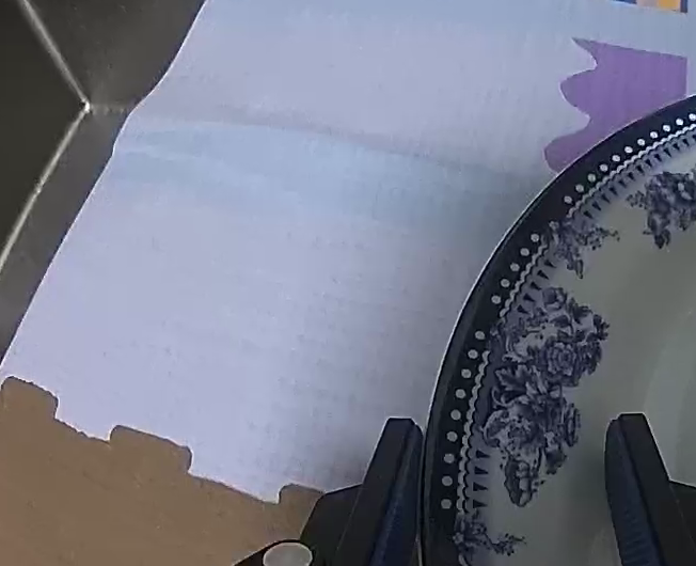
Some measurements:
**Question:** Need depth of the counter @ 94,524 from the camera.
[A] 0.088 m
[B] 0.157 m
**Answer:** B

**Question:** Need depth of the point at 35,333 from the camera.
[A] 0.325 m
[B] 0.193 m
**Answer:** B

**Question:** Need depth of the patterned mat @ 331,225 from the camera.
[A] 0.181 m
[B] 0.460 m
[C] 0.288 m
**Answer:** A

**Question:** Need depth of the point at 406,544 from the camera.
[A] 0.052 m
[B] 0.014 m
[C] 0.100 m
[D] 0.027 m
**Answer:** C

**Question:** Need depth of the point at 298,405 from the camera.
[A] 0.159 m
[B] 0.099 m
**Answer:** A

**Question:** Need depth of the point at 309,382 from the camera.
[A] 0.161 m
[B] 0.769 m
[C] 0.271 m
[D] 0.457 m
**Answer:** A

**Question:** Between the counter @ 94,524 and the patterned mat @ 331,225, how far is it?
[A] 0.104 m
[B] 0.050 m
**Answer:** A

